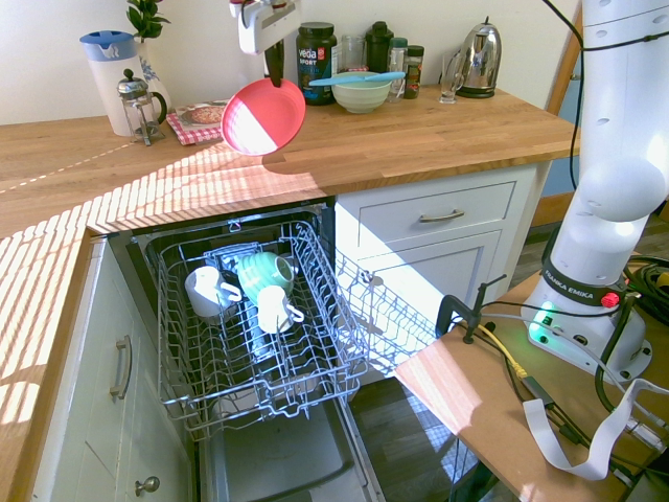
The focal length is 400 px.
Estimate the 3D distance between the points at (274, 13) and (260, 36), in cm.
6.1
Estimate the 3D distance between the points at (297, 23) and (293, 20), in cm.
2.0
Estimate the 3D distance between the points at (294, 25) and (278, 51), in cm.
7.0
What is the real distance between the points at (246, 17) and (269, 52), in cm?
11.2
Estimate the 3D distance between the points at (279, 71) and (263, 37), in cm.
10.6
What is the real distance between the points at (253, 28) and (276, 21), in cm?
8.3
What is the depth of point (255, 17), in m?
0.734
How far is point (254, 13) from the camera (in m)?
0.731
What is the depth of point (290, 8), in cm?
83.3
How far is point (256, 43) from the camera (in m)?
0.760
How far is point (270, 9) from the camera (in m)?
0.767
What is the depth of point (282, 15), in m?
0.816
